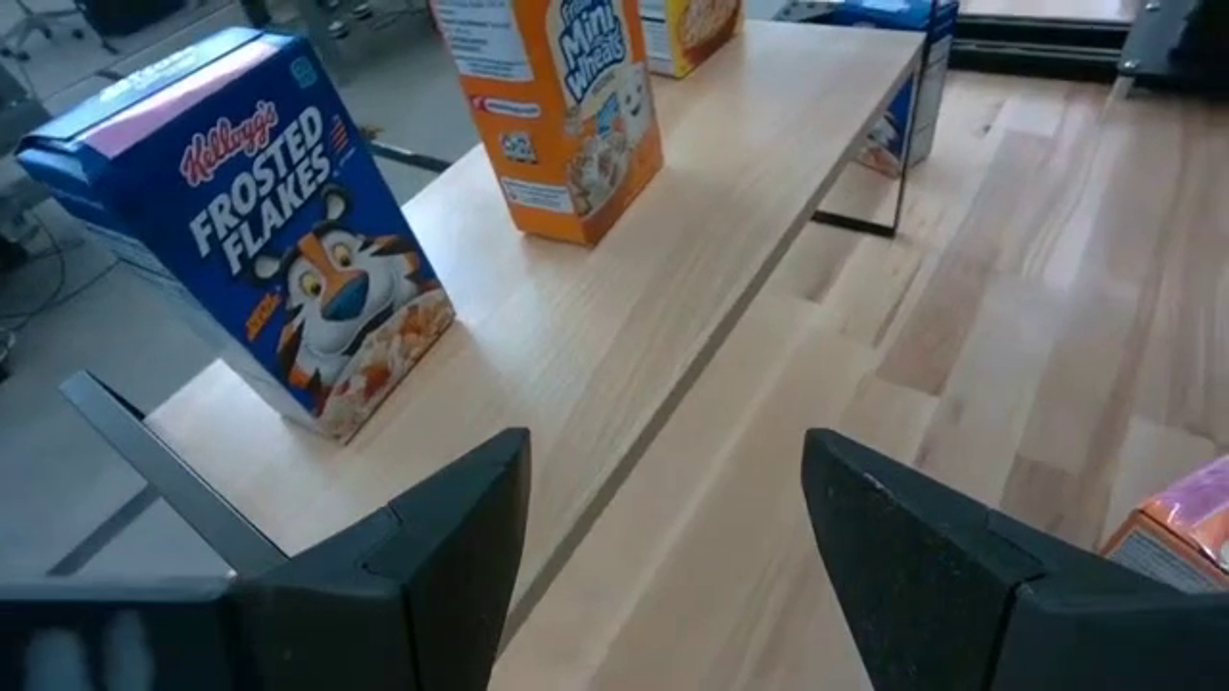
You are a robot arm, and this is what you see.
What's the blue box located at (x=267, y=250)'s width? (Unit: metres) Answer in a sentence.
The physical width of the blue box located at (x=267, y=250) comes out to 0.073 m.
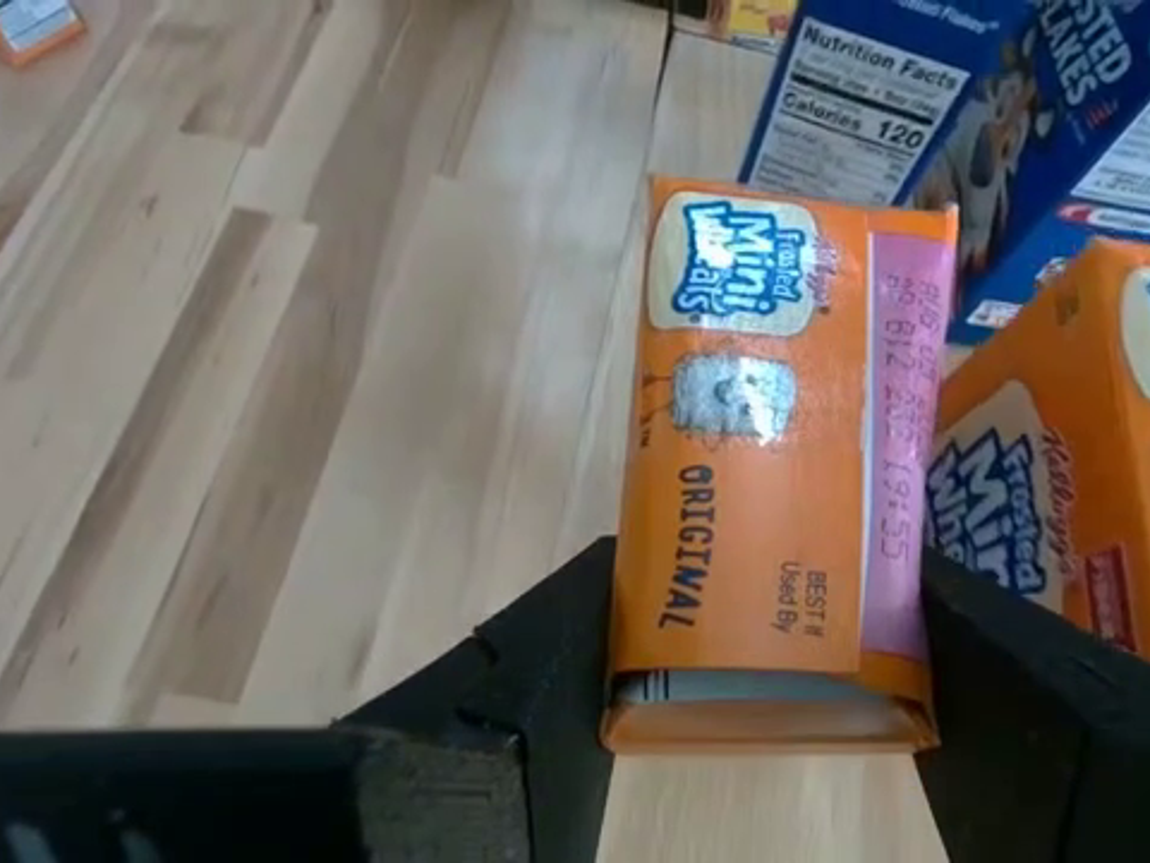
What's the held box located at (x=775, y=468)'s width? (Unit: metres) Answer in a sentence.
The physical width of the held box located at (x=775, y=468) comes out to 0.034 m.
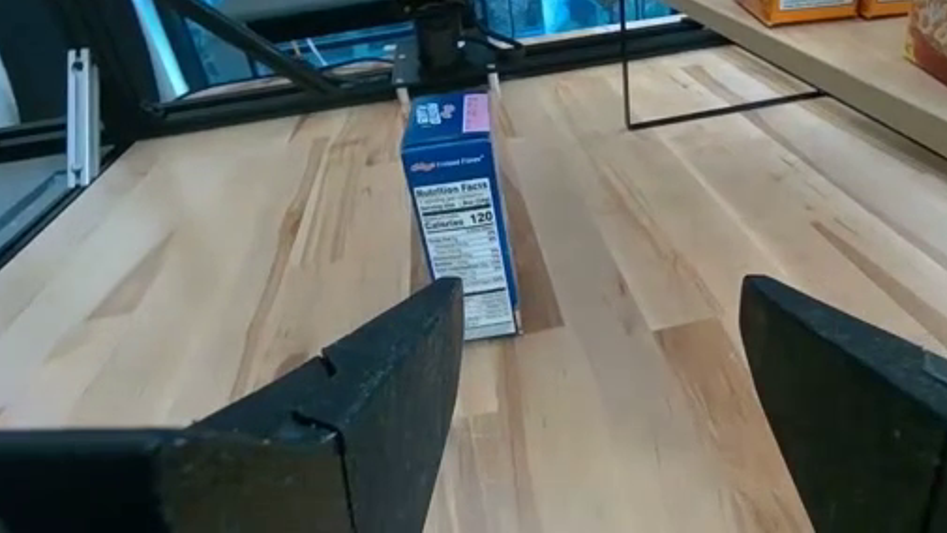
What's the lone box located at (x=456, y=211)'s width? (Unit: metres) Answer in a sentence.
The physical width of the lone box located at (x=456, y=211) comes out to 0.042 m.
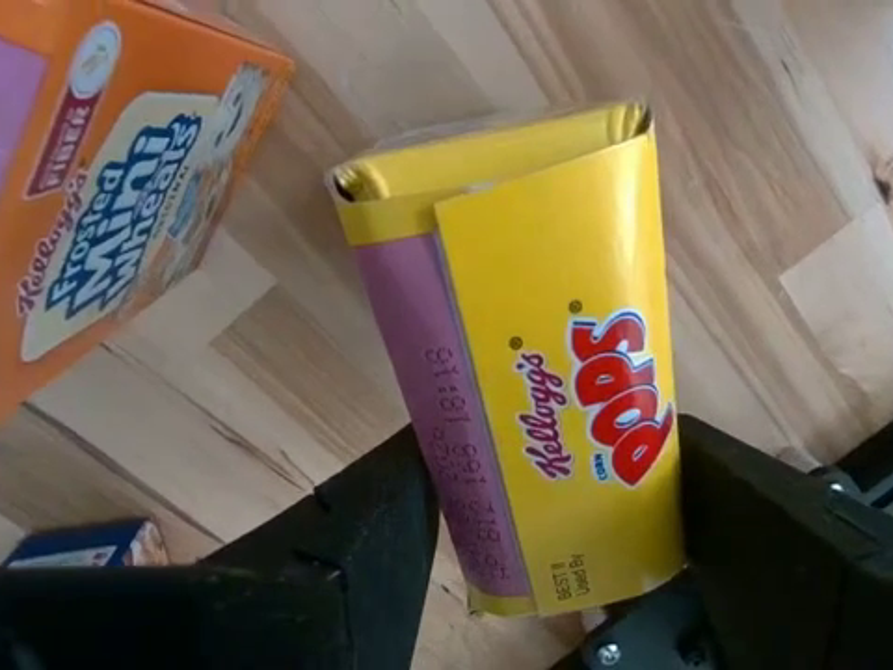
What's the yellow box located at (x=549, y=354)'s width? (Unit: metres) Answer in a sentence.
The physical width of the yellow box located at (x=549, y=354) comes out to 0.037 m.
